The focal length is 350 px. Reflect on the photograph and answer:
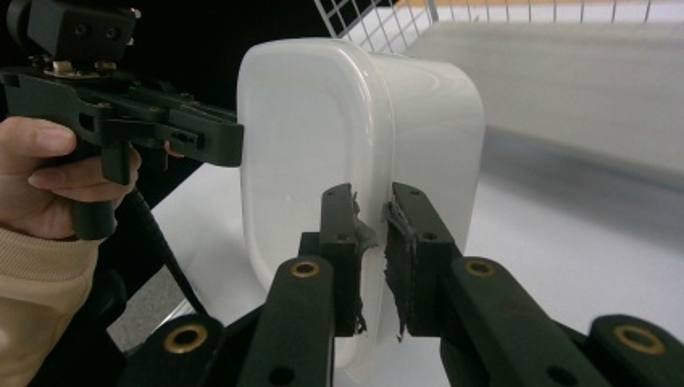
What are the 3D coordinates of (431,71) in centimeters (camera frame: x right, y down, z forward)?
(3.6, -4.8, 13.8)

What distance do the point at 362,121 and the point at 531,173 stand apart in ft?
0.76

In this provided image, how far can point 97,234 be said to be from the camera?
0.25m

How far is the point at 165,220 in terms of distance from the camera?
472mm

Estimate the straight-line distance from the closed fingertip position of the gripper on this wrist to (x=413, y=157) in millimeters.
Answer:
28

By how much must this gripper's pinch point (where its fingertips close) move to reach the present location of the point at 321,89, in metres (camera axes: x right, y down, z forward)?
(-0.016, -0.043, 0.012)

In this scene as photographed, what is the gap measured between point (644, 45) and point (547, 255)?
209mm

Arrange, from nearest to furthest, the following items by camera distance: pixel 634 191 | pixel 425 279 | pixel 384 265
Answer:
pixel 425 279, pixel 384 265, pixel 634 191

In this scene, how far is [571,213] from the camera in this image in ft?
0.81

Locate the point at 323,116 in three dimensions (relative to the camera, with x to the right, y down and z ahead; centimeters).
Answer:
(-0.7, -2.8, 12.9)

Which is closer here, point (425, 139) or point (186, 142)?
point (425, 139)

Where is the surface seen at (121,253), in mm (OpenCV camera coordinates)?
(-780, 217, 1238)

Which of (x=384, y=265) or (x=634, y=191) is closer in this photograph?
(x=384, y=265)

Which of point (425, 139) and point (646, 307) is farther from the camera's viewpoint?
point (646, 307)

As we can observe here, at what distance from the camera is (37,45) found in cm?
19.1

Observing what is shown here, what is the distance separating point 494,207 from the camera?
10.91 inches

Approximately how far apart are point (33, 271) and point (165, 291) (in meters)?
1.33

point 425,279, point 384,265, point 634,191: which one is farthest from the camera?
point 634,191

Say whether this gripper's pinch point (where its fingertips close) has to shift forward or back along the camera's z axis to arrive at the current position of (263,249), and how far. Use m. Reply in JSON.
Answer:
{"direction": "forward", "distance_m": 0.081}

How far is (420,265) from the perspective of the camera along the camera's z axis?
0.07 meters

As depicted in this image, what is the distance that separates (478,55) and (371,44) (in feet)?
0.59

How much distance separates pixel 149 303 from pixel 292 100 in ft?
5.21

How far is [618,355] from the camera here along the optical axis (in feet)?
0.17

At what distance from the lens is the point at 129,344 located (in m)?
1.38

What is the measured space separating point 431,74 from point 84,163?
0.690 ft

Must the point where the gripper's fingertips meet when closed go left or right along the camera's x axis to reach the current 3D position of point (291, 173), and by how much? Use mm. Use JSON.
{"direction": "left", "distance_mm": 33}

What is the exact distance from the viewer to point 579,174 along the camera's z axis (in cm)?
26.1
